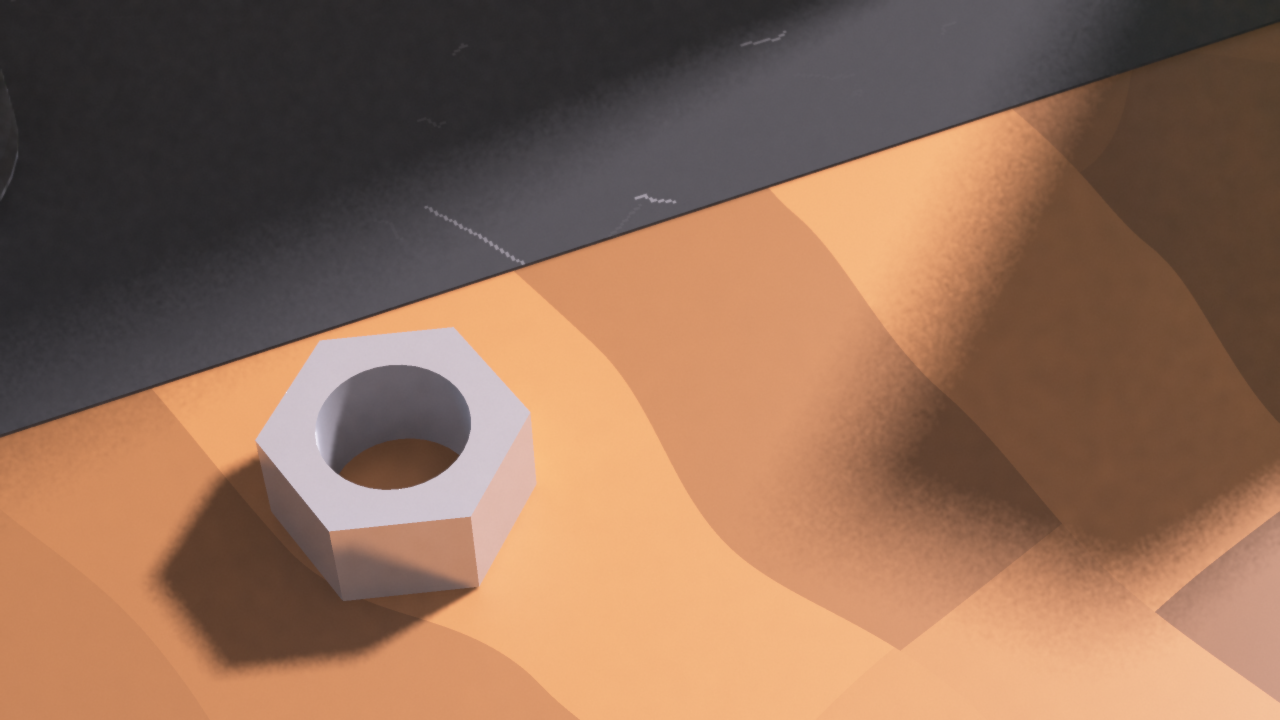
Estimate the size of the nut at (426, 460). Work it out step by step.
Real size: about 3.6 cm
Edges: (264, 477), (533, 450)
Size in the image = sqrt((533 - 264)^2 + (477 - 450)^2) = 270 px
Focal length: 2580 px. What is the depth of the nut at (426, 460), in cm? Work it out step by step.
Depth = focal length * real size / size in the image = 2580 * 3.6 / 270 = 34.4 cm
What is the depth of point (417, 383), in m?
0.355
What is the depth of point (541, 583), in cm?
35.0
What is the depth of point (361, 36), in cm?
41.5
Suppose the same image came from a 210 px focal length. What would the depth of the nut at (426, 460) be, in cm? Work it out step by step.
Depth = focal length * real size / size in the image = 210 * 3.6 / 270 = 2.8 cm
